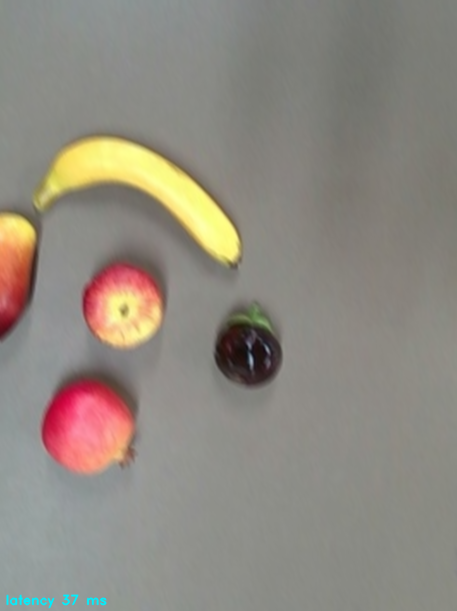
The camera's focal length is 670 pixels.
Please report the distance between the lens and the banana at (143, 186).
58.9 cm
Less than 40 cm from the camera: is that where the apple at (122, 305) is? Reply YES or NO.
NO
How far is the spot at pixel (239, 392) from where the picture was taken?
65.0 cm
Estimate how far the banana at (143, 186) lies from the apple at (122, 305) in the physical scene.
10.8 cm
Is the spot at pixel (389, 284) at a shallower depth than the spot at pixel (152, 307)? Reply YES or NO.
NO
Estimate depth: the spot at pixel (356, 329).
66.2 cm
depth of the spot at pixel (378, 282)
66.1 cm
